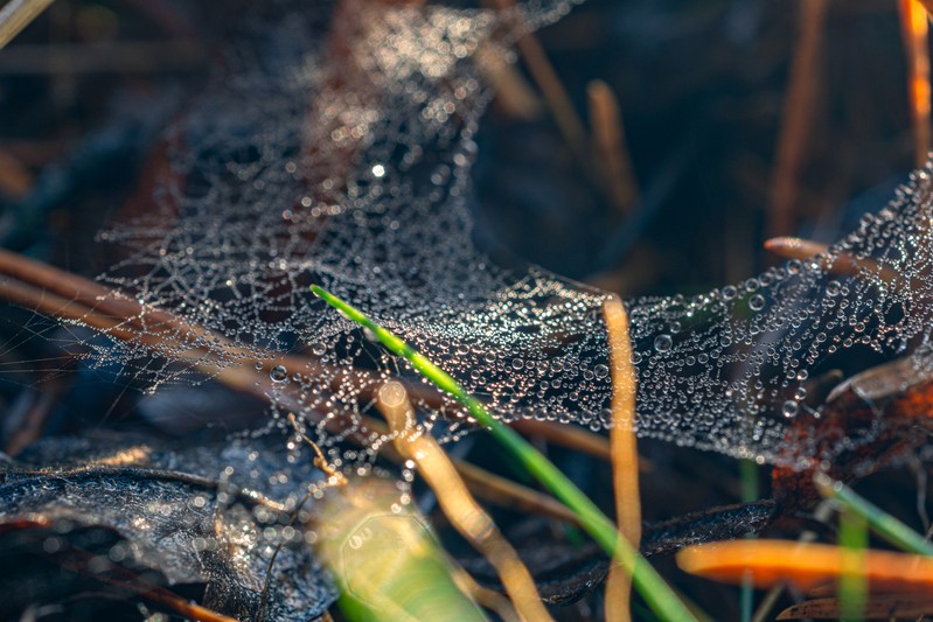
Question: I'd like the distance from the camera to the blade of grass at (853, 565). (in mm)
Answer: 42 mm.

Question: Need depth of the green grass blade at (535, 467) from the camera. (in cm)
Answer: 4.6 cm.

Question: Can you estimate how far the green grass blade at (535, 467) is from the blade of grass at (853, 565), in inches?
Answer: 0.6 in.

